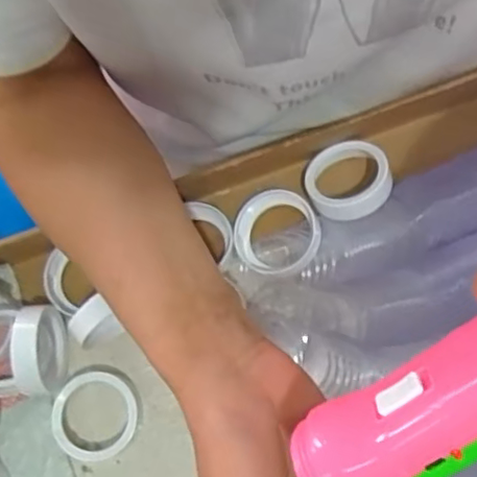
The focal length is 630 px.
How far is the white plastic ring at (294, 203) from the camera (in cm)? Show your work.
Edge pixels: (233, 232), (321, 232)
Real span ≈ 5.6 cm
Span in the image = 321 - 233 = 88 px
Distance = focal length · real span / span in the image = 630 · 5.6 / 88 = 40.1 cm
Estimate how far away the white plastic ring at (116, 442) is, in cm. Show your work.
Edge pixels: (93, 367), (93, 463)
Real span ≈ 5.9 cm
Span in the image = 463 - 367 = 96 px
Distance = focal length · real span / span in the image = 630 · 5.9 / 96 = 38.7 cm
